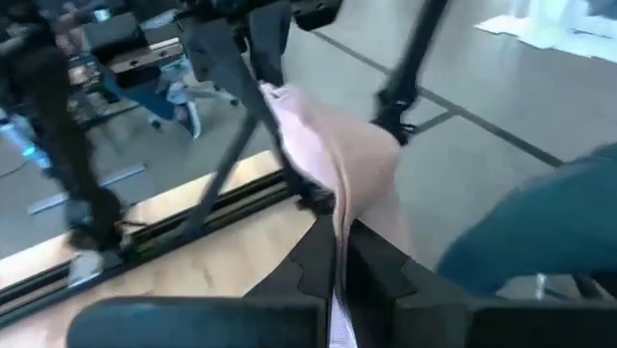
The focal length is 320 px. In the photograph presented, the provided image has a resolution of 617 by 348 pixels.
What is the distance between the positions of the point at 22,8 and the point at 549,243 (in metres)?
0.855

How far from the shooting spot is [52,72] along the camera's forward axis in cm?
33.9

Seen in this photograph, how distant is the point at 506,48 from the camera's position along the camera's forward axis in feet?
8.317

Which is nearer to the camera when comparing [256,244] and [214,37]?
[214,37]

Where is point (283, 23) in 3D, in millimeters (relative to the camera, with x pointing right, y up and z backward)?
(-17, 102, -218)

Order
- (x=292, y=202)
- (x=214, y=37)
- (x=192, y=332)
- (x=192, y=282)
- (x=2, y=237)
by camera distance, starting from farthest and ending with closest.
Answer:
(x=2, y=237) > (x=292, y=202) > (x=192, y=282) > (x=214, y=37) > (x=192, y=332)

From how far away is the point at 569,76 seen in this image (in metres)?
2.114

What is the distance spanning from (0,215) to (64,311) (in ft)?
7.474

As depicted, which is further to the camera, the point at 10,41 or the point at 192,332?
the point at 10,41

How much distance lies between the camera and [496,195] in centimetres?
150.8

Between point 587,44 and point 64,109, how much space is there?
298.9cm

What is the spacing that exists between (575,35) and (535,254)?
2440mm

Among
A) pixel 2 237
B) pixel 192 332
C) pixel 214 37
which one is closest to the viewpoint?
pixel 192 332

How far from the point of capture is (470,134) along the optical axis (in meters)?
1.858

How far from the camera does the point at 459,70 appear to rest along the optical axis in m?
2.385

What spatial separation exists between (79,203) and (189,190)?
10.78 inches

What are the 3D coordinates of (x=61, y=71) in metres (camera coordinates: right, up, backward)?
(-0.269, 0.111, -0.345)

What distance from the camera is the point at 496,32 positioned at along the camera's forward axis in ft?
8.747

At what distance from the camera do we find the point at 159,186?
83.81 inches

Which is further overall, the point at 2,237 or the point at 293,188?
the point at 2,237

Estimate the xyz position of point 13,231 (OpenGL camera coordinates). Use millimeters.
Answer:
(-1864, -365, -2001)

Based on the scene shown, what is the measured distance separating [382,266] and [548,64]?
287.9 cm

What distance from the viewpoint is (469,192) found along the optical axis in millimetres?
1542
